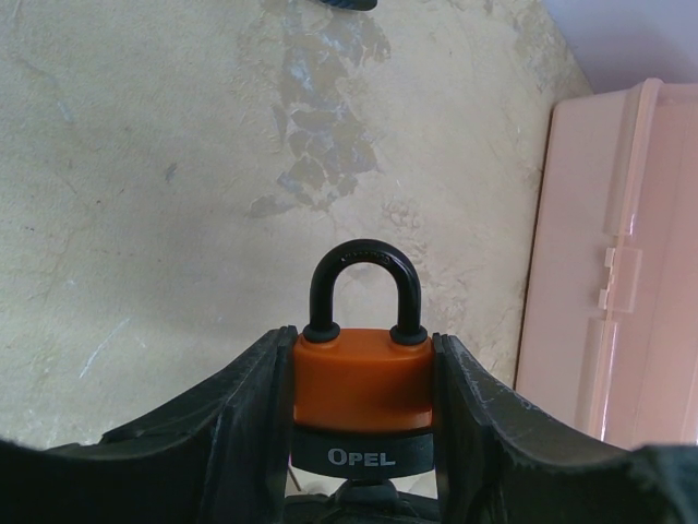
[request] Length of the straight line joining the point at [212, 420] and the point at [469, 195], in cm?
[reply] ~41.8 cm
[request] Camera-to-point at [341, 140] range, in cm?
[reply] ~33.8 cm
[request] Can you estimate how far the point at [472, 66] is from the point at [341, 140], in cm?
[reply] ~18.2 cm
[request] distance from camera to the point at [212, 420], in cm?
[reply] ~8.0 cm
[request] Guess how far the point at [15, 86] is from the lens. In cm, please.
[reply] ~21.3 cm
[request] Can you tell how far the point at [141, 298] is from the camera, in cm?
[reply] ~26.2 cm
